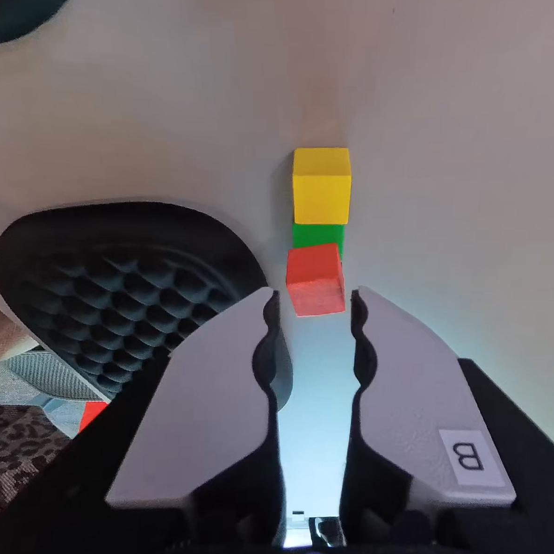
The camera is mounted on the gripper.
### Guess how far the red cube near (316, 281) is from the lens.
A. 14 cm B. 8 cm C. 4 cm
A

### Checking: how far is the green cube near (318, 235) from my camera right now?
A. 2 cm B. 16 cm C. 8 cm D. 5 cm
B

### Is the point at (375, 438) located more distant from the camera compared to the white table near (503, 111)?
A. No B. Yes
A

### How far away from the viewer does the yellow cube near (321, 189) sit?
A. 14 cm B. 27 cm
A

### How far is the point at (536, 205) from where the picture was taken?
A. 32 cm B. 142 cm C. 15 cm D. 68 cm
C

